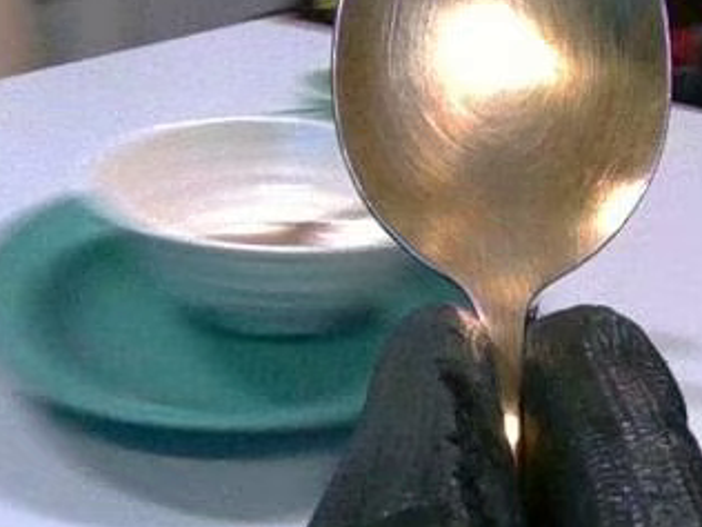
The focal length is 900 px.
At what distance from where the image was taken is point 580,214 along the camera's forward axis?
111 millimetres

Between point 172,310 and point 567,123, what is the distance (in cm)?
31.8

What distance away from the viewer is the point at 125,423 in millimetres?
354

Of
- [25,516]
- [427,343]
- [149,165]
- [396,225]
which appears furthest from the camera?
[149,165]

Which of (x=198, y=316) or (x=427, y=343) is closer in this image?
(x=427, y=343)

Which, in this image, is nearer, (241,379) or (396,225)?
(396,225)

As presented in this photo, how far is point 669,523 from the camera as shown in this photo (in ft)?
0.20

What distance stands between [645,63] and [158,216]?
35.2 cm

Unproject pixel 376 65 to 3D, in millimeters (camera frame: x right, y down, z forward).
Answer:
(3, -25, 116)

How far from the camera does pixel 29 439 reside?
34.8 cm

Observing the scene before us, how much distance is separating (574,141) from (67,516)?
0.26 m

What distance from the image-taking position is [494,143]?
11.4 centimetres

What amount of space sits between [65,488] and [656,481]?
296 millimetres

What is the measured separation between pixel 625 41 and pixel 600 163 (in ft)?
0.06

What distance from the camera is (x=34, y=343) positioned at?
368 millimetres

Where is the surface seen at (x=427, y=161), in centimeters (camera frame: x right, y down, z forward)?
(1.0, -1.3, 11.3)

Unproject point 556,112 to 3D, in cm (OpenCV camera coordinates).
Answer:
(2.7, -1.9, 11.5)

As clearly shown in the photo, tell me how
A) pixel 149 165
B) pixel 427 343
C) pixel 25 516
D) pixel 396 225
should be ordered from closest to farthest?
1. pixel 427 343
2. pixel 396 225
3. pixel 25 516
4. pixel 149 165

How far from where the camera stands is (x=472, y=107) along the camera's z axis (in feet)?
0.38

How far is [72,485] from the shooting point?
1.072ft

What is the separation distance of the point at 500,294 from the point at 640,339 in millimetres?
25

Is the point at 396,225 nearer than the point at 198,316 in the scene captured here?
Yes

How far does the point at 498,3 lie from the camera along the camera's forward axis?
0.12 meters
